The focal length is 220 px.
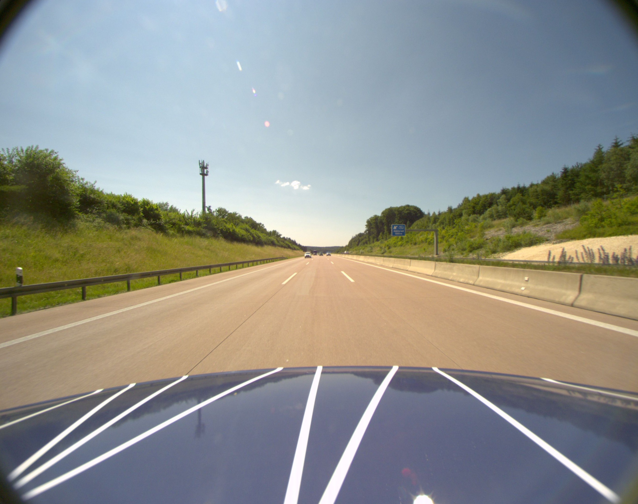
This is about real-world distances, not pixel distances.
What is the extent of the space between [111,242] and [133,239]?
196cm

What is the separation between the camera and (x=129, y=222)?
23190 mm

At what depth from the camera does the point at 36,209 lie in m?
16.9

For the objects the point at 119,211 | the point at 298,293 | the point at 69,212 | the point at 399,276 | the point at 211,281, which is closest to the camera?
the point at 298,293

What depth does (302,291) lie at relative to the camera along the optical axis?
9473 mm

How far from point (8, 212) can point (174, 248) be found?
11243 millimetres

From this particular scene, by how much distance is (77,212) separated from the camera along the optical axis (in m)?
18.2

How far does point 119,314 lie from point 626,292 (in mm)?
12518

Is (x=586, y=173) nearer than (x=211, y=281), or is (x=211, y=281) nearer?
(x=211, y=281)

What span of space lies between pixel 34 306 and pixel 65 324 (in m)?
4.58

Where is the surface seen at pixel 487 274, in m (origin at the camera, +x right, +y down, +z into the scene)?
(6.39, 0.74, 8.56)

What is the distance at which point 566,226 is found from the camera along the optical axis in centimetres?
3630

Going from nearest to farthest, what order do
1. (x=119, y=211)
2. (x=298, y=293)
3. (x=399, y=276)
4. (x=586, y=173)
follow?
(x=298, y=293), (x=399, y=276), (x=119, y=211), (x=586, y=173)

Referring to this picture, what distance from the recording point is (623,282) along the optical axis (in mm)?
4943

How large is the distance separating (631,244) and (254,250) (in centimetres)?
5701

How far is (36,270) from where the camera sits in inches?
437

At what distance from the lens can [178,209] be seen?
41483mm

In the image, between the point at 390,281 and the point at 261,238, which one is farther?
the point at 261,238

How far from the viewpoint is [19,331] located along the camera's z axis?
5326 millimetres

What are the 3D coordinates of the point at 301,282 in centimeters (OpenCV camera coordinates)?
(-103, 154, 1216)

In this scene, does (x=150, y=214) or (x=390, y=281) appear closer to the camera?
(x=390, y=281)

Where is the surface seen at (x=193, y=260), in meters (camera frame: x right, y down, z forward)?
(-13.06, 0.67, 23.01)

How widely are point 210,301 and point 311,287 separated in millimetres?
4325
